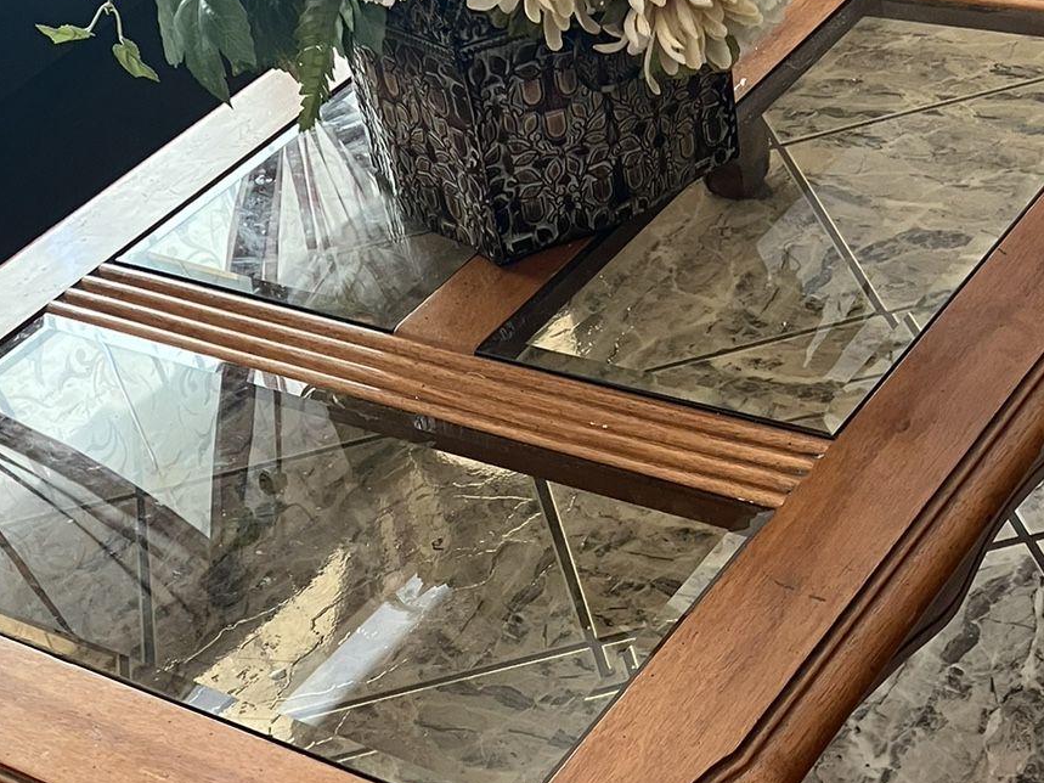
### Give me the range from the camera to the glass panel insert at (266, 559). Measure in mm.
1520 millimeters

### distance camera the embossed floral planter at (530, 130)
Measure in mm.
1626 millimeters

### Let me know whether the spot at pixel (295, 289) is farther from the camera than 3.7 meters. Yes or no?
no

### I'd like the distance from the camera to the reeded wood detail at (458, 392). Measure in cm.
158.6 centimeters

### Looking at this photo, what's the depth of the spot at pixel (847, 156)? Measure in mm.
1703 millimeters

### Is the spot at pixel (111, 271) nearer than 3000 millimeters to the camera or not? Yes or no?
yes

